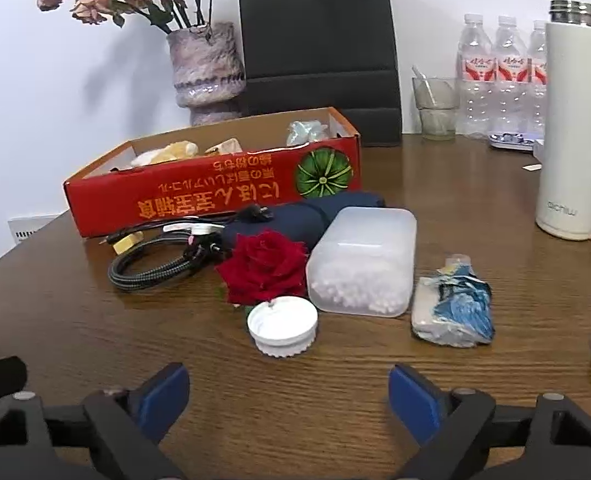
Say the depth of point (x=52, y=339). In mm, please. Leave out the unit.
258
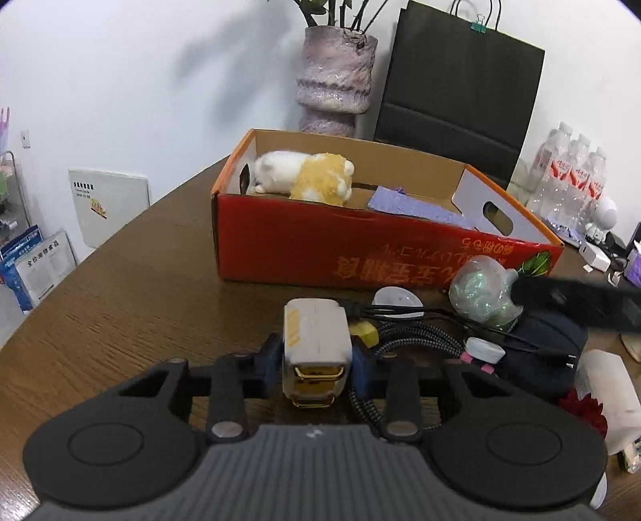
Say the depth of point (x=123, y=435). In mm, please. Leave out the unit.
49
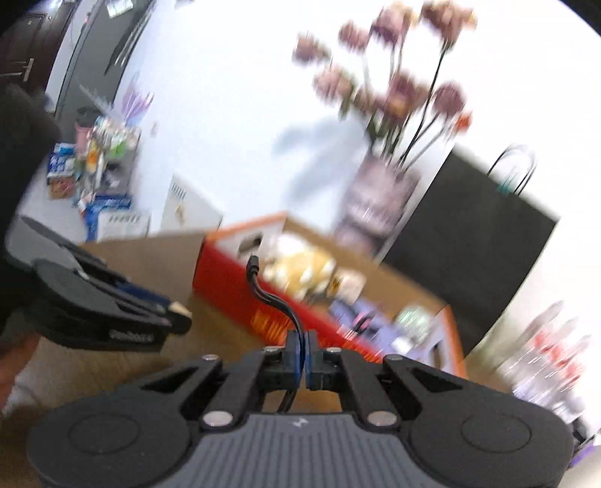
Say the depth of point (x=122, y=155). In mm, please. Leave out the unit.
1183
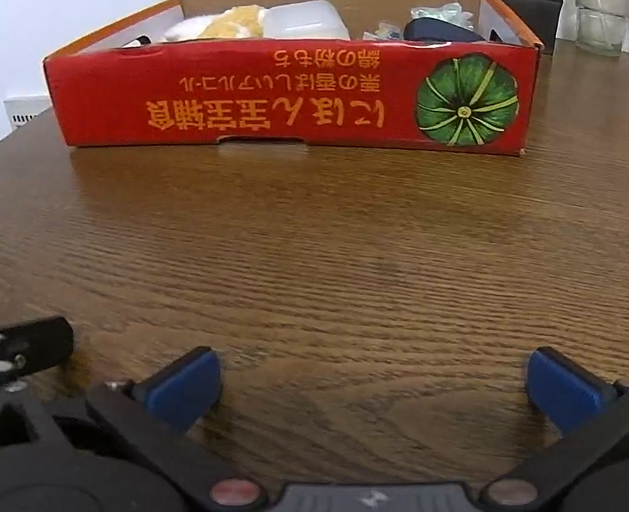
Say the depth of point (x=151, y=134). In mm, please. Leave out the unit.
290
